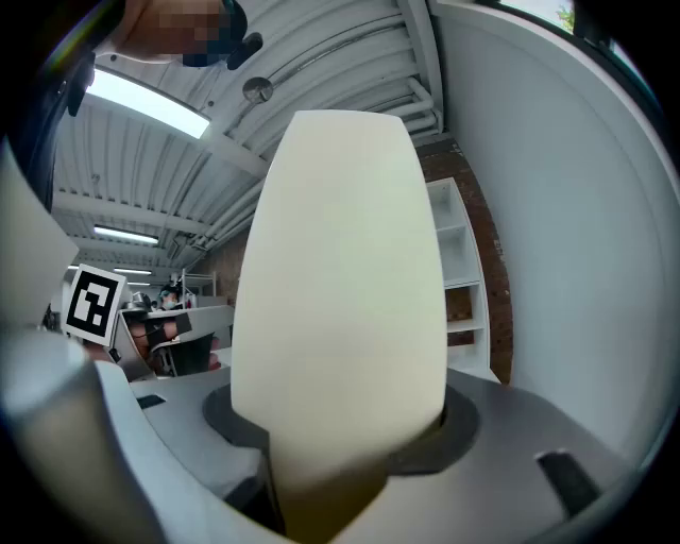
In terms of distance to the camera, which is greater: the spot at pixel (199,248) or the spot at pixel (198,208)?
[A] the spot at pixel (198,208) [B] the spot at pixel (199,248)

B

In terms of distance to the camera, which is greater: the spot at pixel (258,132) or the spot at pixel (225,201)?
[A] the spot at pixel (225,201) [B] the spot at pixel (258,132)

A

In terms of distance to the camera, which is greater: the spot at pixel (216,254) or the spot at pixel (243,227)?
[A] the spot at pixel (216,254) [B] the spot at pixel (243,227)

A

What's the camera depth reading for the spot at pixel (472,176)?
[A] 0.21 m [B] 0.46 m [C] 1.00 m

C

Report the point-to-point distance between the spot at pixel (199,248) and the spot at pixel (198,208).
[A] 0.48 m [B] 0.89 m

B

